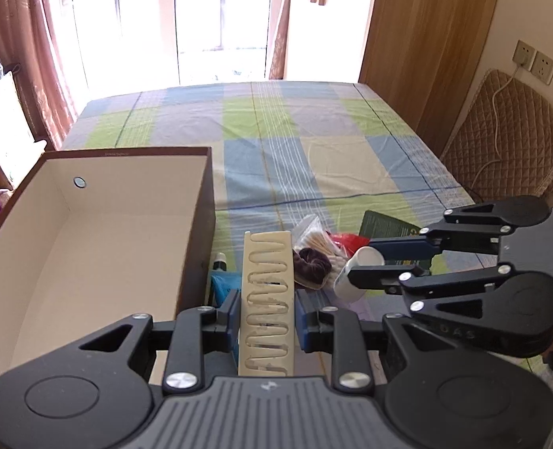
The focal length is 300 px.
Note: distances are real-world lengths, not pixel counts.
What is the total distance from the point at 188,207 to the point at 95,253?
14.4cm

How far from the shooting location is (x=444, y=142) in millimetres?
1061

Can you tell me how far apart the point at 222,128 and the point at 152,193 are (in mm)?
255

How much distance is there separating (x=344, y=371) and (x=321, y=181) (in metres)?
0.43

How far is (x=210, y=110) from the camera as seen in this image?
60.9 cm

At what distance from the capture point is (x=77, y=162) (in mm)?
319

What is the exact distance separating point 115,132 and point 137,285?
1.248 ft

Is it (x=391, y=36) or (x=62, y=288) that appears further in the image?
(x=391, y=36)

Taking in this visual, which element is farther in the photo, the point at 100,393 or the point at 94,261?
the point at 94,261

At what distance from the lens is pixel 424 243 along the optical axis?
0.19 metres

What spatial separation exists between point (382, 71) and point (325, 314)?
0.90m

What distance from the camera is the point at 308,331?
100 millimetres

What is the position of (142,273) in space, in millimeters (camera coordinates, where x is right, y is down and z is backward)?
(-164, 60, -333)

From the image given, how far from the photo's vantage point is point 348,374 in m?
0.06

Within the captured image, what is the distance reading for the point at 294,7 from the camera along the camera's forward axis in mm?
1147

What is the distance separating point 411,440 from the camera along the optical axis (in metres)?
0.04

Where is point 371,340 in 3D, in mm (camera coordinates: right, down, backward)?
(32, 39, -90)

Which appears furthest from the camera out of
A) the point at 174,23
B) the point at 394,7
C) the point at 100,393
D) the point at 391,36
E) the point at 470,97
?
the point at 174,23

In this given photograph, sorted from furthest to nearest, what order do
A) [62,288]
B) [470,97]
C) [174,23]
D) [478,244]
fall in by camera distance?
[174,23] > [470,97] > [62,288] > [478,244]

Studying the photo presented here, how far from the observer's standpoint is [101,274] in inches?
12.76

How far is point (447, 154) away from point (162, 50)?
1.59 m

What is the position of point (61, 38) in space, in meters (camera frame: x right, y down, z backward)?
(-1.145, -1.003, -1.025)

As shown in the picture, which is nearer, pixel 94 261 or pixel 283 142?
pixel 94 261
